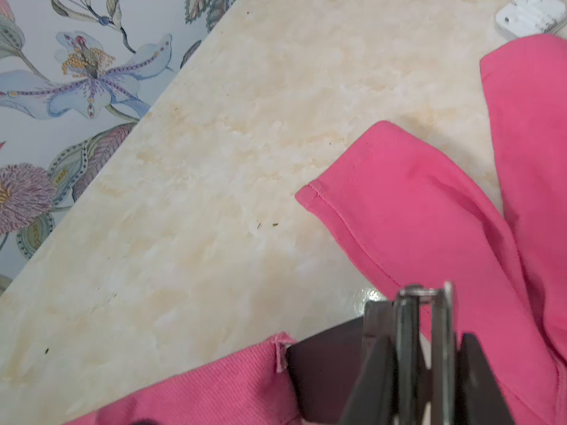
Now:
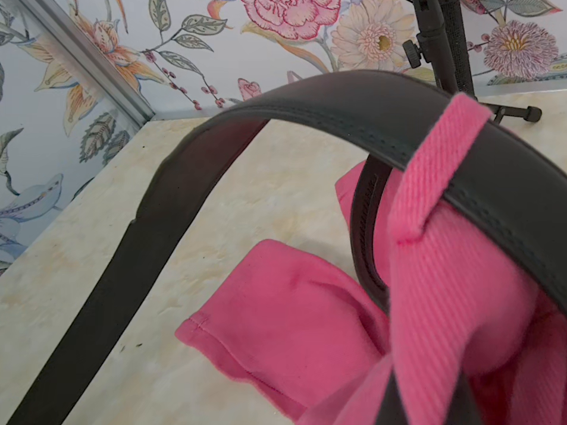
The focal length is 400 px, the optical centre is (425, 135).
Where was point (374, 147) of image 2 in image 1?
moved
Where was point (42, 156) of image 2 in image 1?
[151, 13]
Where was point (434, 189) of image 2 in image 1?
moved
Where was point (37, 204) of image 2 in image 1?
[152, 63]
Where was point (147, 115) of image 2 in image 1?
out of view
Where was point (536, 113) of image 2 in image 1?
out of view
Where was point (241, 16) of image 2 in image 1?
out of view
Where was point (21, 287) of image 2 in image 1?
[151, 147]
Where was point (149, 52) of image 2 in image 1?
out of view
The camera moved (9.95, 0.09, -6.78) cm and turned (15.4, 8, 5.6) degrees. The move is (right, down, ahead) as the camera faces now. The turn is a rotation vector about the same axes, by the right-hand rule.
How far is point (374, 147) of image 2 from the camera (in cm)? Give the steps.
Same point in image 1: it moved, so can't triangulate
Depth by eye ≈ 9.5 cm
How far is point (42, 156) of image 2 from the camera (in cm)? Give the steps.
Same point in image 1: (151, 13)
Lens distortion: small, but non-square pixels can throw off triangulation
Depth by eye ≈ 65.6 cm
